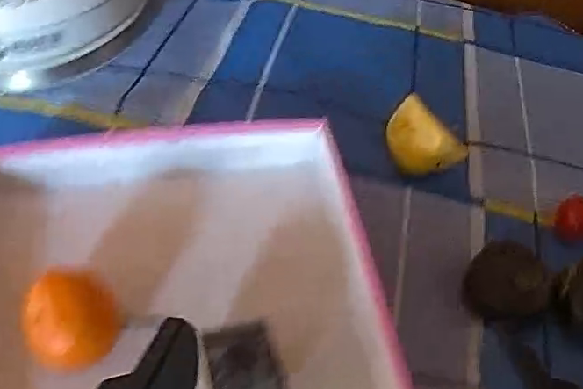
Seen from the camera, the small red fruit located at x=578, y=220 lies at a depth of 0.28 m.
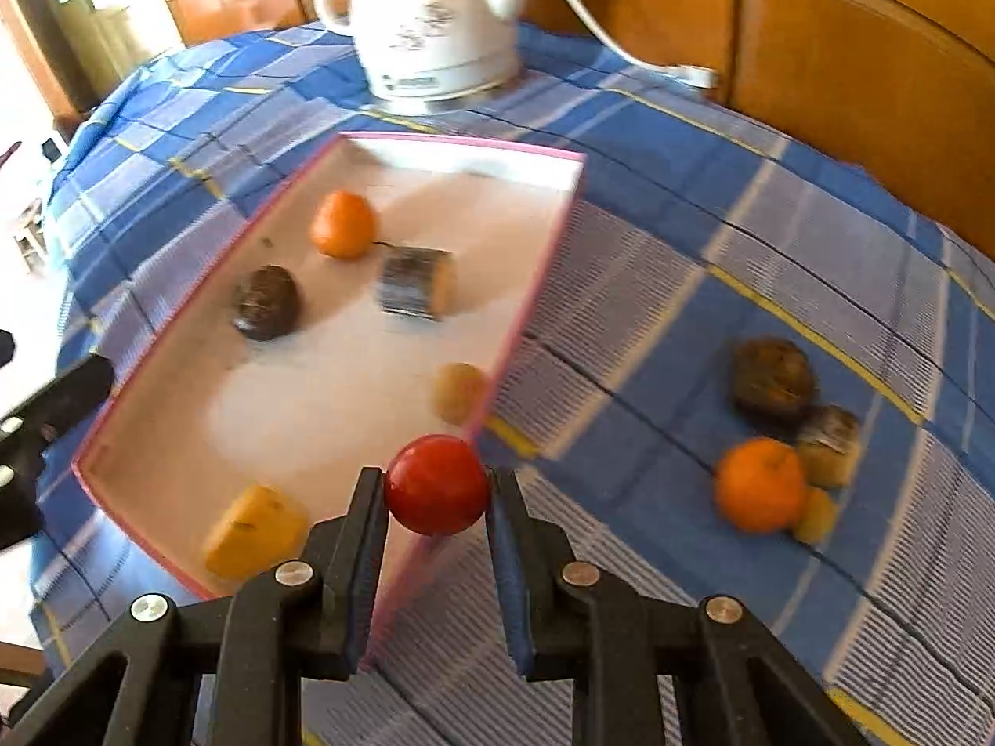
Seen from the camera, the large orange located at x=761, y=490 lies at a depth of 0.15 m.
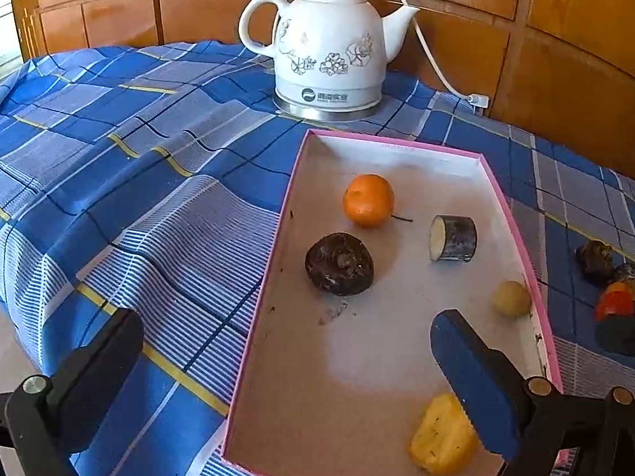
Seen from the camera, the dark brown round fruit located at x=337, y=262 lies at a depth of 0.22 m.
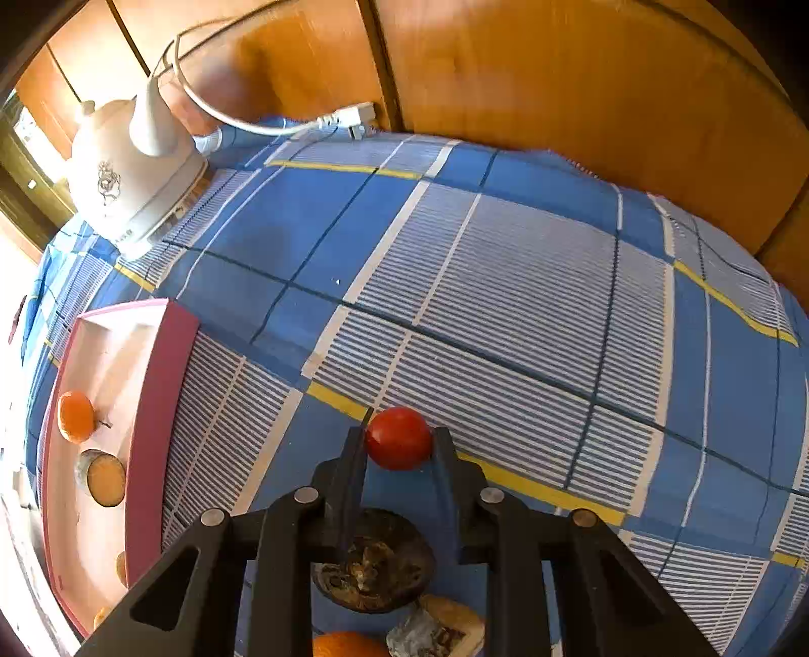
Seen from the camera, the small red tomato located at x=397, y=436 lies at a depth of 0.11 m.
